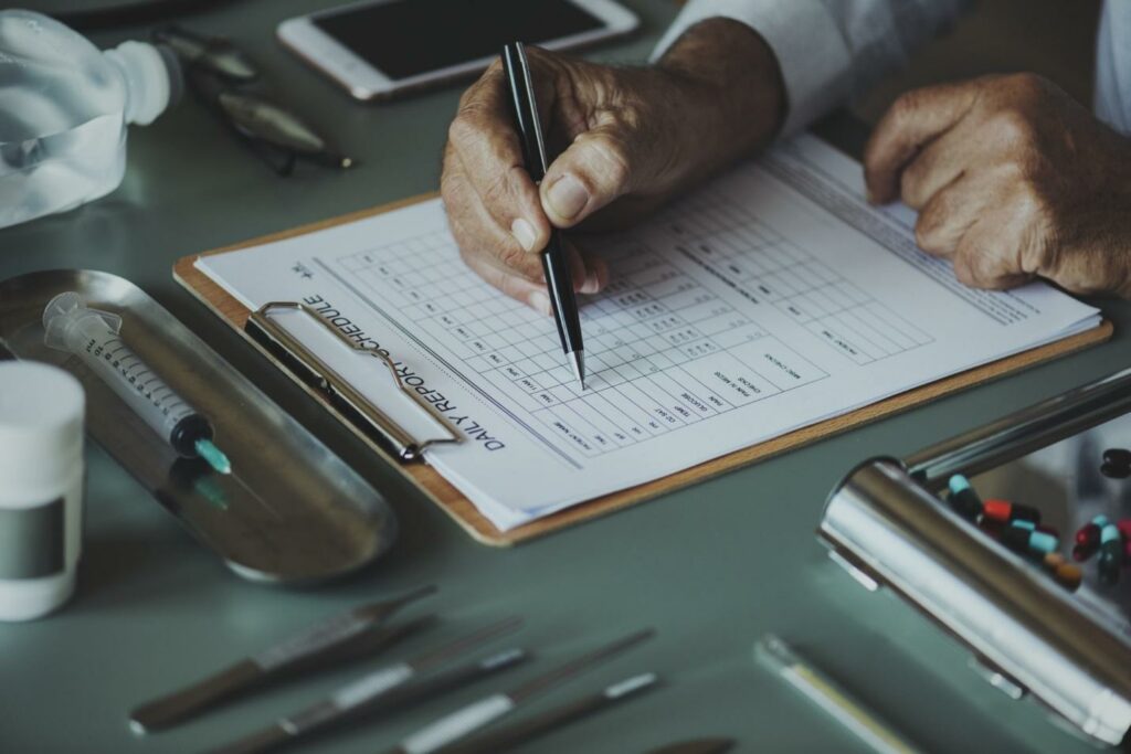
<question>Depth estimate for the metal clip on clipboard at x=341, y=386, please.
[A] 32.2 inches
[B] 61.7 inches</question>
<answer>A</answer>
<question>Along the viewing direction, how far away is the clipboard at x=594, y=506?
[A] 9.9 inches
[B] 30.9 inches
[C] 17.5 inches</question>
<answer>B</answer>
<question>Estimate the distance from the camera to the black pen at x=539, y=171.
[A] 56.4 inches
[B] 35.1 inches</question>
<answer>B</answer>
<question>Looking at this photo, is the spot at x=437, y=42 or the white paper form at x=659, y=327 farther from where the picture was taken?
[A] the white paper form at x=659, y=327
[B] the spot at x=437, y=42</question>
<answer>B</answer>
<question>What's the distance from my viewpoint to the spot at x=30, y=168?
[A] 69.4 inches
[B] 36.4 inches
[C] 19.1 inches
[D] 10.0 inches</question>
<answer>B</answer>
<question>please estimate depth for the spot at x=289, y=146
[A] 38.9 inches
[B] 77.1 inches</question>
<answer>A</answer>
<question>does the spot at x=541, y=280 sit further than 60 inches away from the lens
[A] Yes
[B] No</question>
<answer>B</answer>
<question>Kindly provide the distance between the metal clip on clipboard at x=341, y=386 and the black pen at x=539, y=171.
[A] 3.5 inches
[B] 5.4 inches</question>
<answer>B</answer>
